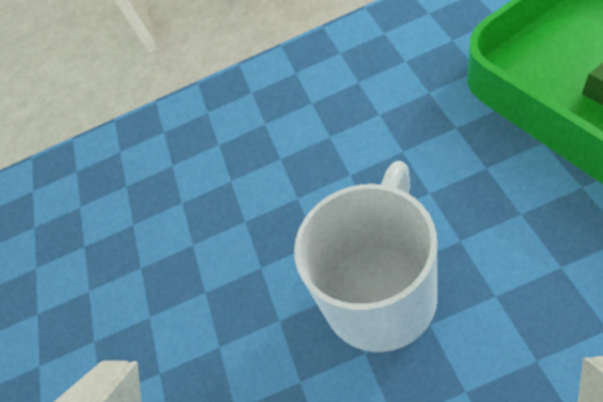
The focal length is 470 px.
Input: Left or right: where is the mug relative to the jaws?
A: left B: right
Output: B
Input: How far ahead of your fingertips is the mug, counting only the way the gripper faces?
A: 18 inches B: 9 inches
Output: B
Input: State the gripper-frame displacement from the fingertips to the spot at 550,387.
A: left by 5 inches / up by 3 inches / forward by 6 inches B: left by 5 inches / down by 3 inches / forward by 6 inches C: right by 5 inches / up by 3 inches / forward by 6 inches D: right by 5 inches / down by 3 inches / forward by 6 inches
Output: D
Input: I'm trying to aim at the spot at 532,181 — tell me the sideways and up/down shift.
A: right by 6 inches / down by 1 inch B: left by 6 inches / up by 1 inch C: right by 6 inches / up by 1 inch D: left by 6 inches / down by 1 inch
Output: C
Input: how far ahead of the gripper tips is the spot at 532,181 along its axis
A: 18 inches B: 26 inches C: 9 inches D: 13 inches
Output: C
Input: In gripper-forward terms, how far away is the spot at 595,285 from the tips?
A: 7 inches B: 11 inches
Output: A
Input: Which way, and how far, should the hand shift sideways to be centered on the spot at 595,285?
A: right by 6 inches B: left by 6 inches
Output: A
